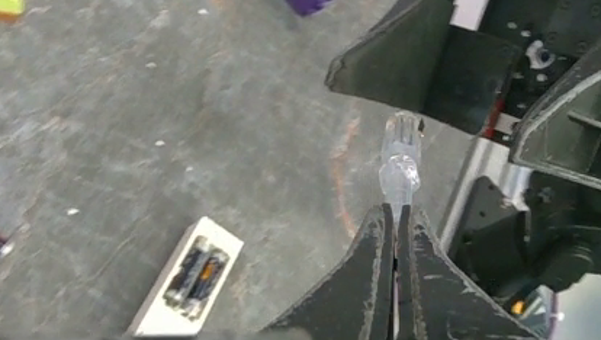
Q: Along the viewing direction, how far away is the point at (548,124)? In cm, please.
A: 21.2 cm
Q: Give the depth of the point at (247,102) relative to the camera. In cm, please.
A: 47.4 cm
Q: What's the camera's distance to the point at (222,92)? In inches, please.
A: 18.2 in
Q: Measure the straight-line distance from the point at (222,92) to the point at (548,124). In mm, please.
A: 291 mm
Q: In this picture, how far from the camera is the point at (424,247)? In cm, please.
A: 11.1 cm
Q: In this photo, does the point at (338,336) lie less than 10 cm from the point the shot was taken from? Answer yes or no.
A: Yes
